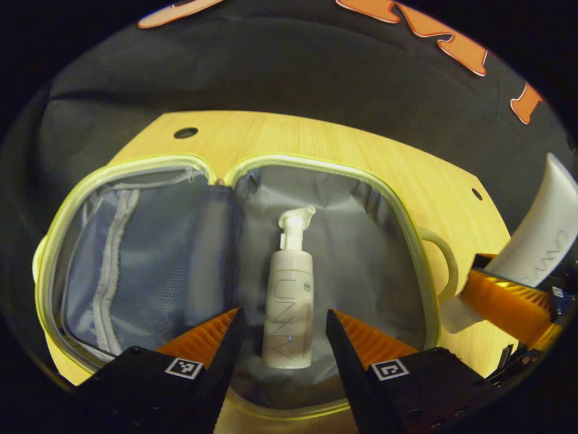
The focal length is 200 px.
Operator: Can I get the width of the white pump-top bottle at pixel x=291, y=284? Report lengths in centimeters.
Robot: about 4.6 cm
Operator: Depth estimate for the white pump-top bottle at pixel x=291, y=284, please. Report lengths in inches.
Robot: about 7.7 in
